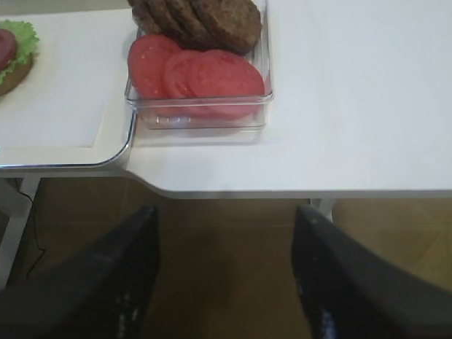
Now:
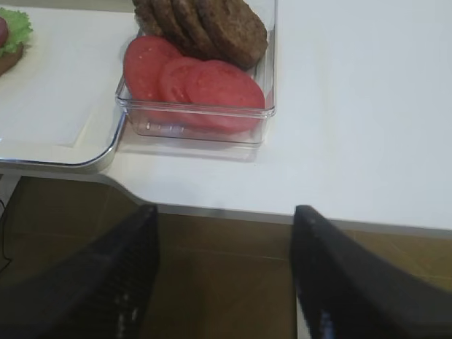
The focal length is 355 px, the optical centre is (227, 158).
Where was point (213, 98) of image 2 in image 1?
[215, 88]
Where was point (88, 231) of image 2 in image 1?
[113, 216]
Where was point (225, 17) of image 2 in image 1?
[218, 5]
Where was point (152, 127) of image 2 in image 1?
[161, 120]
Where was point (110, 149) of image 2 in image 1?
[126, 146]
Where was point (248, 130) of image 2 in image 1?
[250, 114]
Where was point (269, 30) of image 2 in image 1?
[262, 11]
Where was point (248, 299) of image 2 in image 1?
[271, 266]
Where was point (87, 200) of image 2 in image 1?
[108, 188]
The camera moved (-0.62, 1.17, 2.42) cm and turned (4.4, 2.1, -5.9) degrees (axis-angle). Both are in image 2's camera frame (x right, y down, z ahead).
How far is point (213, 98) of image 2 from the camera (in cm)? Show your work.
In image 1: (215, 88)
Lens distortion: small
Corrected for the turn = (215, 88) rotated by (-4.4, -2.1, 5.9) degrees = (208, 114)
Disparity in y = 114 − 98 = 16 px
Pixels from centre = 114 − 158 = -44 px
Depth = (focal length × move down − pixels from centre × move ahead) / disparity = (355 × 1.17 − (-44) × 2.42) / 16 = (415.35 − (-106.48)) / 16 = 521.83 / 16 = 32.6 cm
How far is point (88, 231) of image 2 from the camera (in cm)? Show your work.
In image 1: (113, 216)
Lens distortion: small
Corrected for the turn = (113, 216) rotated by (-4.4, -2.1, 5.9) degrees = (90, 232)
Disparity in x = 90 − 88 = 2 px, too small to triangulate
Estimated depth ≈ 114.0 cm
